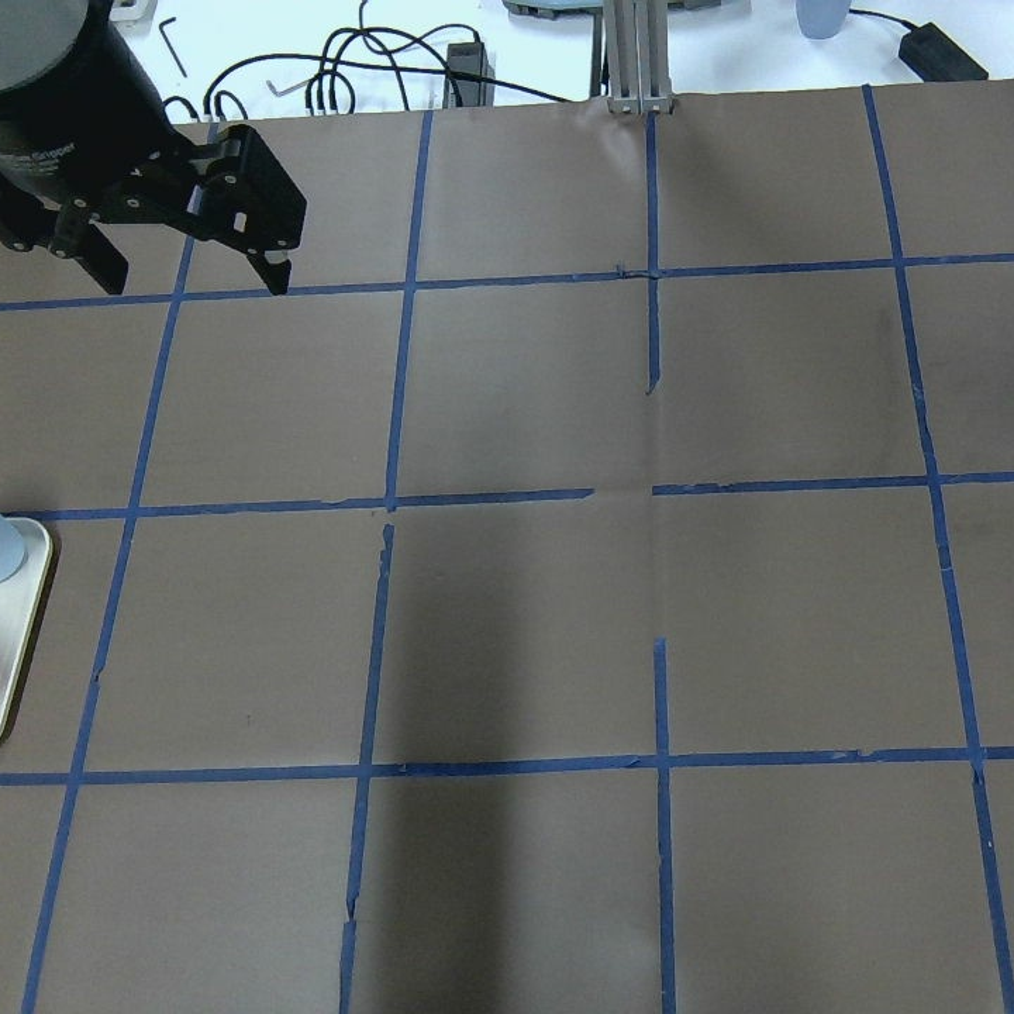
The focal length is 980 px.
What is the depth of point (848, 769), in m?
0.773
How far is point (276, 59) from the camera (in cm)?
124.1
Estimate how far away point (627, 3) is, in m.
0.944
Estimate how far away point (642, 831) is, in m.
0.763
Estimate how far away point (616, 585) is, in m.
0.851
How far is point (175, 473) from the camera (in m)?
0.914
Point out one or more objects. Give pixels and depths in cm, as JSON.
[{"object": "blue cup on desk", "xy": [817, 19], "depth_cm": 118.3}, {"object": "black power adapter", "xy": [924, 48], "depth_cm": 116.2}, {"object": "black allen key", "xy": [162, 24], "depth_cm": 129.2}]
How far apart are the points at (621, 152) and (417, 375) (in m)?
0.332
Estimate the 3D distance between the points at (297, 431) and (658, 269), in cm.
38.6
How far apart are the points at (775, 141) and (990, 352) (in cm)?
32.7
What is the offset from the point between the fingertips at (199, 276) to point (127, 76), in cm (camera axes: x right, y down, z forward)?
3.0, -5.1, -13.5
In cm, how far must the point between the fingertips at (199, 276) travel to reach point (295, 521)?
39.2
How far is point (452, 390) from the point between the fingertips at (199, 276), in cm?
40.6
